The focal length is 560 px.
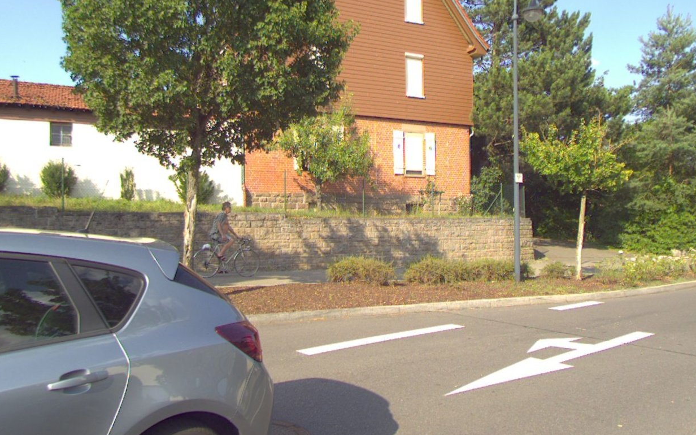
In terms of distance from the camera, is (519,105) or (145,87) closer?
(145,87)

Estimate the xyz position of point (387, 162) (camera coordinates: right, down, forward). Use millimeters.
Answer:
(1539, -2072, 22344)

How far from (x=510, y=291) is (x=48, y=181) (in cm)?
1362

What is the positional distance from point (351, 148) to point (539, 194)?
20.7 metres

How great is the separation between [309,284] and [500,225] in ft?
38.5

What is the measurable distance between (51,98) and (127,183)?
3.69 m

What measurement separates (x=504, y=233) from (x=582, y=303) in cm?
998

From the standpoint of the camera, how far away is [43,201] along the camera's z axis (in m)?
15.1

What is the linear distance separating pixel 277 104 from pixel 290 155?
8.41 meters

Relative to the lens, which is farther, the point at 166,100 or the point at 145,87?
the point at 166,100

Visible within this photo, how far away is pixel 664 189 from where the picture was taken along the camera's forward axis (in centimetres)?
2753

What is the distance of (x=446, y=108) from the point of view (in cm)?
2357

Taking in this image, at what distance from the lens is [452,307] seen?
33.5 feet

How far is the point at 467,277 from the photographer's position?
1353 centimetres

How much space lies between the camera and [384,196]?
22161mm

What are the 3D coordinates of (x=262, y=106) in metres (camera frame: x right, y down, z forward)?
(-1.45, -1.81, 9.48)

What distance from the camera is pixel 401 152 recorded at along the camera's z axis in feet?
74.0

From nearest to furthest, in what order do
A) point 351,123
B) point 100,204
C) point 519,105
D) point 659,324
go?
point 659,324 → point 100,204 → point 351,123 → point 519,105

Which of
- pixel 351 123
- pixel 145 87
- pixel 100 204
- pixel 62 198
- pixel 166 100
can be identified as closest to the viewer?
pixel 145 87

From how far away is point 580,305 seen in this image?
36.1 ft

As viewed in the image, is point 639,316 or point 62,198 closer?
point 639,316

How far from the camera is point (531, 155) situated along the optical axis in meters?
14.4

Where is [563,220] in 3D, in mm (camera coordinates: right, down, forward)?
(12617, 180, 33801)
